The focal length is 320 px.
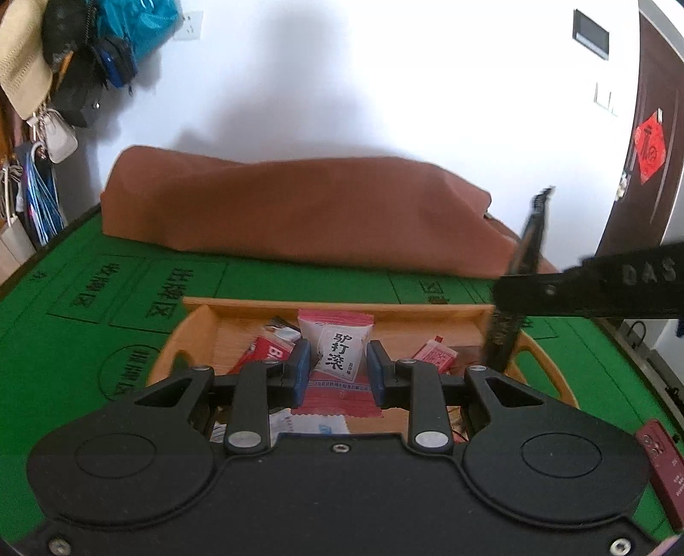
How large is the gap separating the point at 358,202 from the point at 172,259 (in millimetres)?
301

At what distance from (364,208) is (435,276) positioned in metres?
0.16

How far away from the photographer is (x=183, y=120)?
789 millimetres

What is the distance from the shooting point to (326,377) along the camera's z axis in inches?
5.78

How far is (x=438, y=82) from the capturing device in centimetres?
78.6

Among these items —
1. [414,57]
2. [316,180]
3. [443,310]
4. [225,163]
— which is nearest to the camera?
[443,310]

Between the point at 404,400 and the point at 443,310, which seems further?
the point at 443,310

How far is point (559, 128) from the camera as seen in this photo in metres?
0.85

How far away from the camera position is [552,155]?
2.971 feet

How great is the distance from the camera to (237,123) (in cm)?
81.6

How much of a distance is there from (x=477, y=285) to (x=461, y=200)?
6.53 inches

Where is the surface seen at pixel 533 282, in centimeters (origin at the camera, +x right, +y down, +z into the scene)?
(9.1, 0.6, 13.1)

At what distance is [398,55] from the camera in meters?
0.74

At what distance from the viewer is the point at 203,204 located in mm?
436

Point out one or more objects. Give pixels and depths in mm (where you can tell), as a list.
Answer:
- wooden tray [342,309]
- dark red box [660,465]
- pink-and-white snack packet [335,351]: 150 mm
- black wrapper [286,329]: 310 mm
- green felt table [63,341]

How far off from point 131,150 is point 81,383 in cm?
36.7

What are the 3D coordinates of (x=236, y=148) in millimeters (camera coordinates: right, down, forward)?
(-303, -357, 853)

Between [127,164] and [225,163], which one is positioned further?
[225,163]
